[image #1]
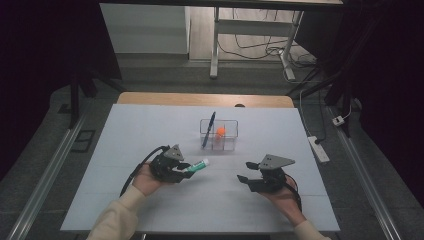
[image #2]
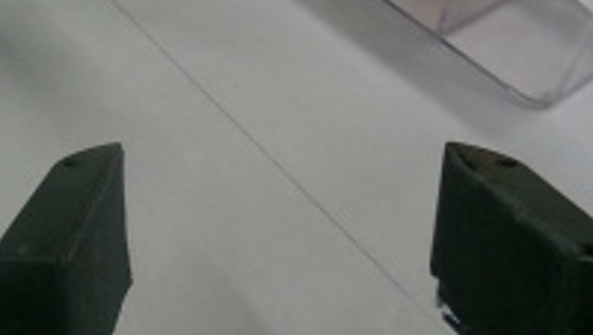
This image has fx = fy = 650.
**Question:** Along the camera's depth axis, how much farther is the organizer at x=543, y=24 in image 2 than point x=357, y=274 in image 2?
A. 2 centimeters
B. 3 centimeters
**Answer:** B. 3 centimeters

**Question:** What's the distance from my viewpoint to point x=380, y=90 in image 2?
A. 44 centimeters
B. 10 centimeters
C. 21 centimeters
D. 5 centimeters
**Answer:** C. 21 centimeters

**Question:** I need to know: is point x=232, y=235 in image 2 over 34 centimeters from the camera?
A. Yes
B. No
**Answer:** B. No

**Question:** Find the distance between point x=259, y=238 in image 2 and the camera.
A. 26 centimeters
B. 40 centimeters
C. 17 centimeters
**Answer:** C. 17 centimeters

